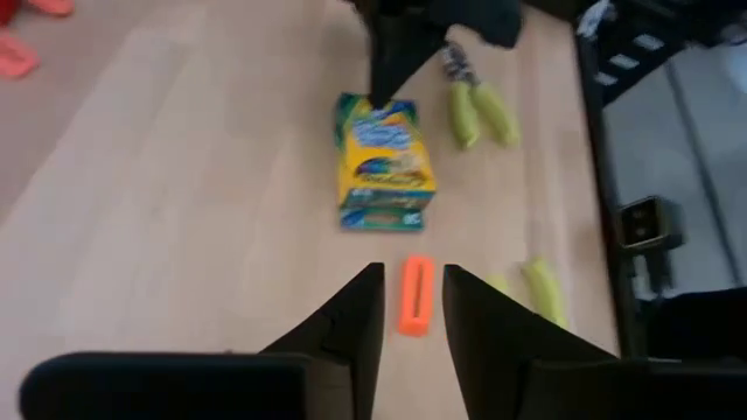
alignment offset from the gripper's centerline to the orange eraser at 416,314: right: 0.02 m, then down: 0.11 m
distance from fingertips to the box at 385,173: 0.18 m
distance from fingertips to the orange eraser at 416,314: 0.18 m
